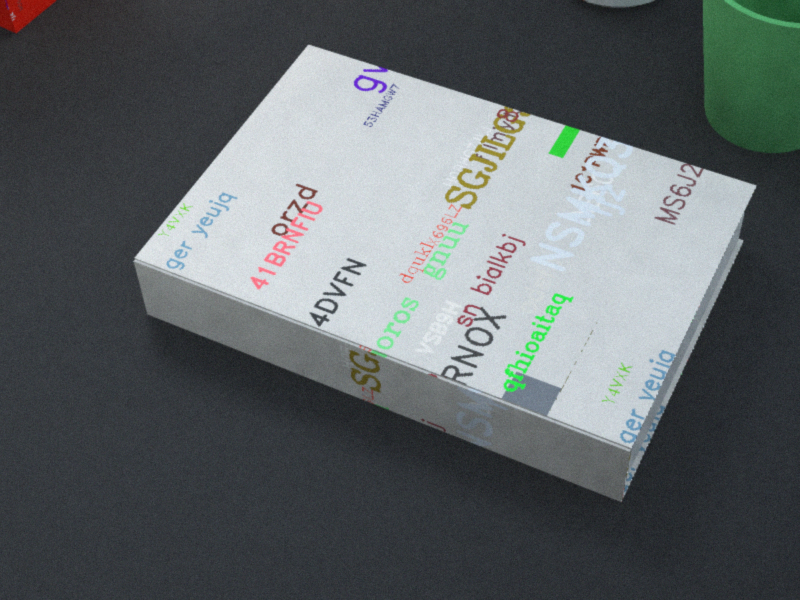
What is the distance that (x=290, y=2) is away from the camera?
2.389 feet

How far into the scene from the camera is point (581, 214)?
581 mm

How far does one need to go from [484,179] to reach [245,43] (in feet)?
0.578

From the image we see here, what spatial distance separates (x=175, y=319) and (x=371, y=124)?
0.119 metres

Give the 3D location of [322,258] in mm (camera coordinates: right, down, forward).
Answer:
(-31, -16, 570)

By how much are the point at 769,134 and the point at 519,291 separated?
16.0 centimetres

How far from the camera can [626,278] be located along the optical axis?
1.834 ft

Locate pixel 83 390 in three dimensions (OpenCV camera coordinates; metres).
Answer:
(-0.127, 0.036, 0.575)

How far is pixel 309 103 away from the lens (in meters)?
0.628

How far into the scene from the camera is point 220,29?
28.19 inches

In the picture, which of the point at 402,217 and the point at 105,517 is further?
the point at 402,217

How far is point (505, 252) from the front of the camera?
56.9 centimetres

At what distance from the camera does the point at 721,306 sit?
59.3 centimetres

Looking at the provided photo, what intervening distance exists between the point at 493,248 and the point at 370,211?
0.054 m

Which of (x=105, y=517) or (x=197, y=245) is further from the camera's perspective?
(x=197, y=245)

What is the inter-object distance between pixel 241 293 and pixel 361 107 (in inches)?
4.50

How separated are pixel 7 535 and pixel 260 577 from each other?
0.319 ft

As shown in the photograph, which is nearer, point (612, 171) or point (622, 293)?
point (622, 293)

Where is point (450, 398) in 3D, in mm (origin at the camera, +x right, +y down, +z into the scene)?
(19, 37, 538)

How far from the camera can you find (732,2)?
0.591 metres

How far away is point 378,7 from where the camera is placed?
28.49 inches
